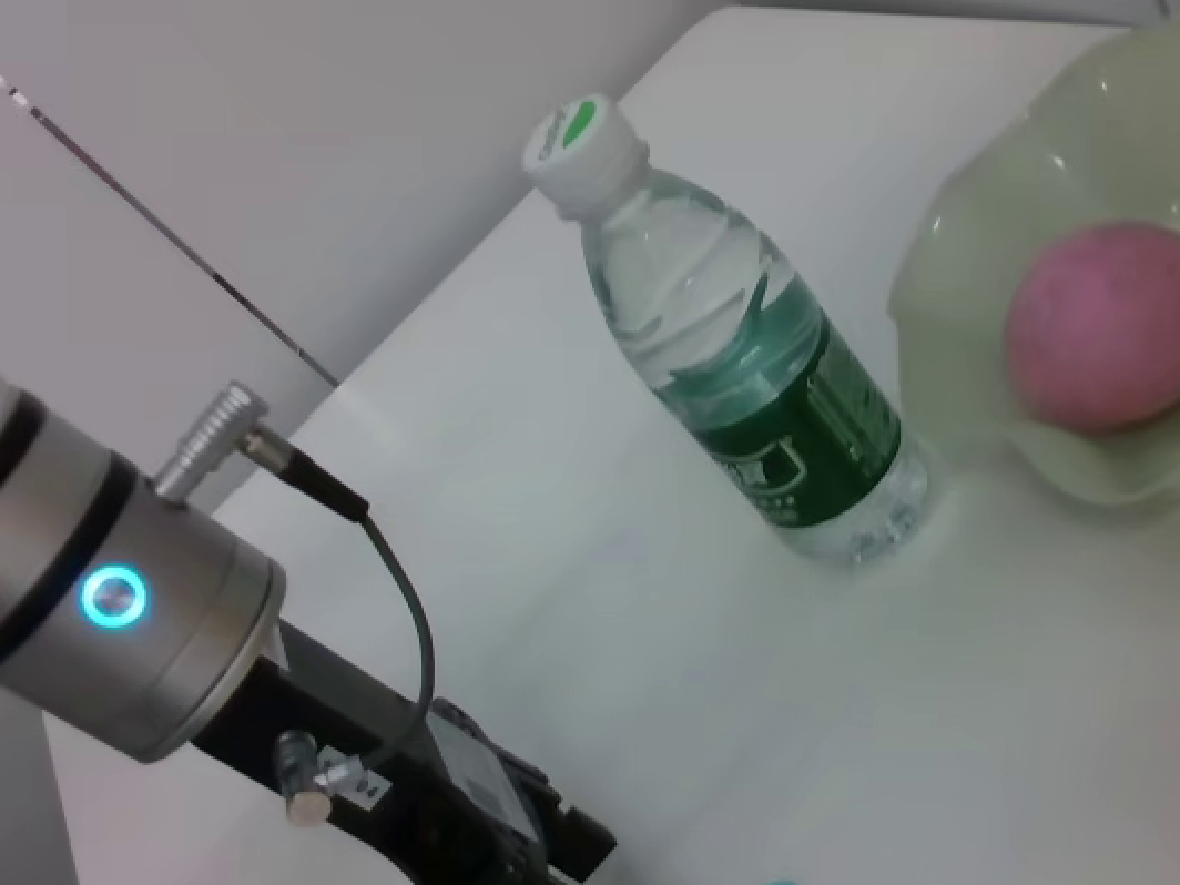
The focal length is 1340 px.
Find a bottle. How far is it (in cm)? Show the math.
Location: (721, 329)
Endpoints: (557, 111), (886, 549)
Size in pixels = √((886 − 557)² + (549 − 111)²) = 548 px
Physical size ≈ 17.7 cm
Depth = focal length × physical size ÷ size in pixels = 1340 × 17.7 ÷ 548 = 43.3 cm
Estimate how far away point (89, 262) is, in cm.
76.1
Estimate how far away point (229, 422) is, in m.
0.33
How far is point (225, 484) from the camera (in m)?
0.83
